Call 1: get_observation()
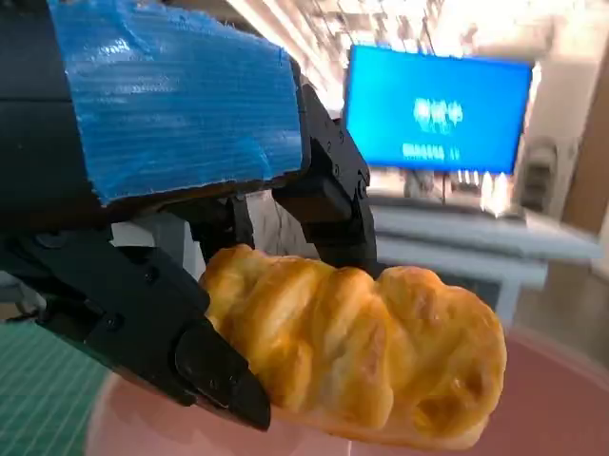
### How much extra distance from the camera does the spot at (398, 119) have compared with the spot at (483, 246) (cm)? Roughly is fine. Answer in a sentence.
How much farther the spot at (398, 119) is than the spot at (483, 246) from the camera: 16 cm.

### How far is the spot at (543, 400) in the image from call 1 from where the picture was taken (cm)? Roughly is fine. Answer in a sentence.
The depth at the spot at (543, 400) in the image from call 1 is 18 cm.

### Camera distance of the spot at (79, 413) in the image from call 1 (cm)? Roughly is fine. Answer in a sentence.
The depth of the spot at (79, 413) in the image from call 1 is 23 cm.

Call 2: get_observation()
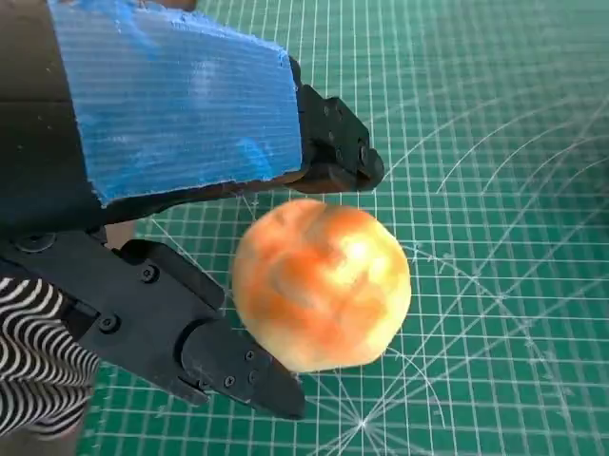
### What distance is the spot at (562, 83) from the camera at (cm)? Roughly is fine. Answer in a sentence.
The depth at the spot at (562, 83) is 24 cm.

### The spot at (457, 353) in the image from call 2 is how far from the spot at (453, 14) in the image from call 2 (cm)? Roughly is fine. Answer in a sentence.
Taking depth into account, the spot at (453, 14) in the image from call 2 and the spot at (457, 353) in the image from call 2 are 24 cm apart.

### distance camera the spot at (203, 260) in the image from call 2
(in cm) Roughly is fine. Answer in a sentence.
The spot at (203, 260) in the image from call 2 has a depth from the camera of 20 cm.

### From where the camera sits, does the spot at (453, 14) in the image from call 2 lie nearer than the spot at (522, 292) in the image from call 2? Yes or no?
no

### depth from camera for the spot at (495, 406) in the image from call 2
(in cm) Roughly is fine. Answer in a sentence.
The camera is separated from the spot at (495, 406) in the image from call 2 by 16 cm.

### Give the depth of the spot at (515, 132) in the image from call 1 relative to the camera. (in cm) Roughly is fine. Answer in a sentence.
Relative to the camera, the spot at (515, 132) in the image from call 1 sits at a depth of 117 cm.

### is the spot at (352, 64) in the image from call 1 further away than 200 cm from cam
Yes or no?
no

